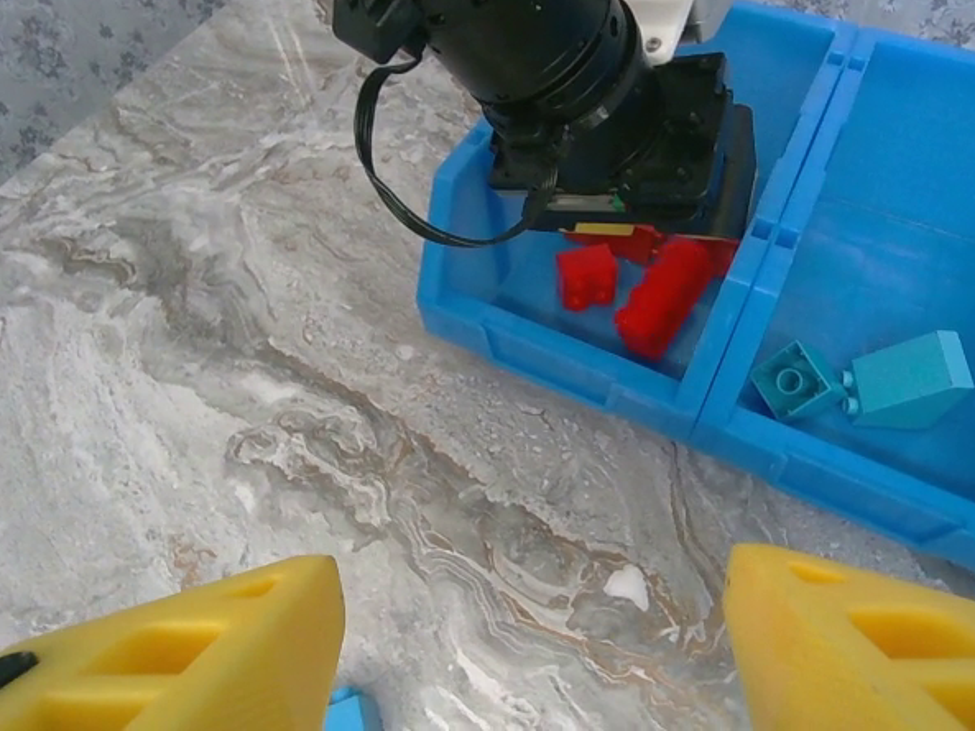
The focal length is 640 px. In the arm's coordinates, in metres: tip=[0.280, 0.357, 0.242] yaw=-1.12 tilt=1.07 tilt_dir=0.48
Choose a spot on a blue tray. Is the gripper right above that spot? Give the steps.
Blue tray: at (540, 362)
Spot straight below the gripper: (564, 722)
Gap right in the picture ~ -0.004 m
Gap up in the picture ~ 0.153 m
Picture right, in the arm's axes = (cos(yaw), sin(yaw)) = (cos(-1.12), sin(-1.12)) = (0.436, -0.900)
Picture up, in the arm's axes = (-sin(yaw), cos(yaw)) = (0.900, 0.436)
Move = gap right * picture right + gap up * picture up = -0.004 * (0.436, -0.900) + 0.153 * (0.900, 0.436) = (0.136, 0.070) m
Goal = tip + move = (0.280, 0.357) + (0.136, 0.070) = (0.416, 0.427) m
Distance to move = sqrt(0.136**2 + 0.070**2) = 0.153 m
Lined up (within 0.02 m)? 0.153 >= 0.02, so no
